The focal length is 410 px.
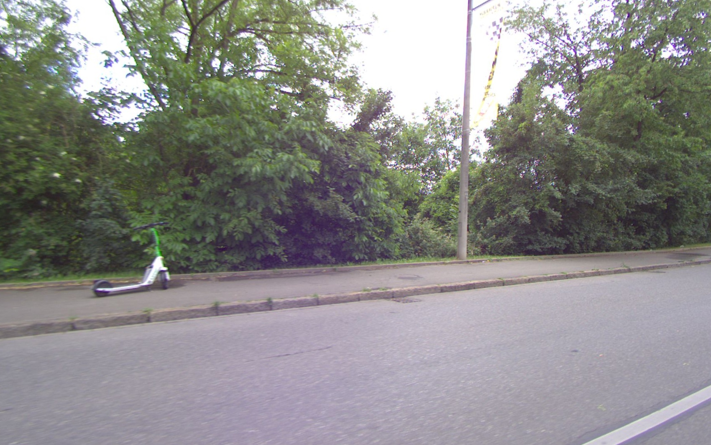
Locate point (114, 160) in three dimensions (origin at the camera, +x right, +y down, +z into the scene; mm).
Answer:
(-5597, -1375, 9400)

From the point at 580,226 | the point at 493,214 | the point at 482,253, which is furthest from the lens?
the point at 580,226

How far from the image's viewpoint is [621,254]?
15.9 meters

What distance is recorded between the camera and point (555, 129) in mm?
16584

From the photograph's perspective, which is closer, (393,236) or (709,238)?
(393,236)

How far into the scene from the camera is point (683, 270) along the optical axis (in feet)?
42.2

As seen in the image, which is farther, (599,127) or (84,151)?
(599,127)

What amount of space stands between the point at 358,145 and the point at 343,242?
2.63 meters

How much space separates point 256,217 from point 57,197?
485 centimetres

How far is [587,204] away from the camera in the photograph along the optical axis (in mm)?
16834

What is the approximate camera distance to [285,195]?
981 centimetres

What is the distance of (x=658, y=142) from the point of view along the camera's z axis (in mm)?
19411

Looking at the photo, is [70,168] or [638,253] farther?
[638,253]

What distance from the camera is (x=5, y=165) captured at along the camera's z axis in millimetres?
7446

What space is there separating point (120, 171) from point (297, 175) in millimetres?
4070

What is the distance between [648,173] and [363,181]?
17.7 meters

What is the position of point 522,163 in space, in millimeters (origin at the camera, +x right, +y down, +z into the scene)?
(6292, -2151, 15673)

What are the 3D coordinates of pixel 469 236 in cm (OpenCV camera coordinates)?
(452, 55, 1643)

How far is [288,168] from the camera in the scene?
827 cm

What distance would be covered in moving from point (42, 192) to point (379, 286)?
24.8 ft

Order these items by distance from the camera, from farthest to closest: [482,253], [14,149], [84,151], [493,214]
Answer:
[493,214]
[482,253]
[84,151]
[14,149]

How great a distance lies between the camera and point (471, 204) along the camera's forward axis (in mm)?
16713

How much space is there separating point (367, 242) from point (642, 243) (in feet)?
56.9
